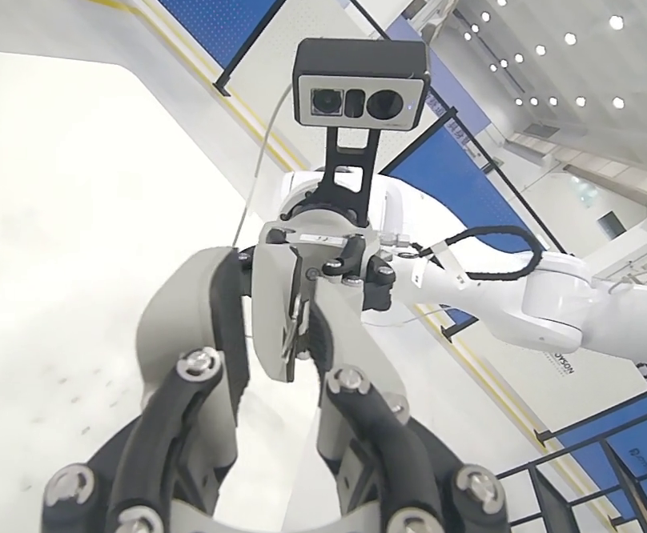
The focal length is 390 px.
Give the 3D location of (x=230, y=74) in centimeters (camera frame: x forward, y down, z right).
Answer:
(299.5, -150.3, -72.9)

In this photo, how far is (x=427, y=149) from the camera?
9.760 feet

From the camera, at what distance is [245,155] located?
9.308 ft

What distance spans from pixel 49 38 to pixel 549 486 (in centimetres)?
345.6

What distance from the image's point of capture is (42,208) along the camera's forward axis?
33.7 cm

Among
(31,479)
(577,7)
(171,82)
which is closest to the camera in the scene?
(31,479)

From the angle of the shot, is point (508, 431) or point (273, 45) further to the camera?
point (508, 431)

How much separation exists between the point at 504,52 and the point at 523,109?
0.989 meters

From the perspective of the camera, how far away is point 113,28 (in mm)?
2376

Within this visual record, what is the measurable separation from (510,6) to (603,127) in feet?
8.030

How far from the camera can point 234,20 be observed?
2.803 metres

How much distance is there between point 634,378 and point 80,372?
15.140 feet

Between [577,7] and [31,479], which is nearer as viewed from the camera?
[31,479]

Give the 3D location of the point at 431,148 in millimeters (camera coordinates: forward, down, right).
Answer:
(2972, -872, 792)

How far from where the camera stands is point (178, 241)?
0.473 m

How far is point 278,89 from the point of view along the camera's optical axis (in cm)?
296.1

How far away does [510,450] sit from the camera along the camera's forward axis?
324.3cm

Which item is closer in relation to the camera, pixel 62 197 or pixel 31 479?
pixel 31 479

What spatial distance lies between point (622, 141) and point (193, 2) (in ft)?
21.835

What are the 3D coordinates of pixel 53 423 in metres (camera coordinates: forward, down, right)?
(0.242, 0.112, -0.192)

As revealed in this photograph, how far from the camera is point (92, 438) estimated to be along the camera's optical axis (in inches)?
10.16

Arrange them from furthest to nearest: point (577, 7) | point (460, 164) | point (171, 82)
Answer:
point (577, 7) → point (460, 164) → point (171, 82)

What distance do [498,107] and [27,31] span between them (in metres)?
7.122
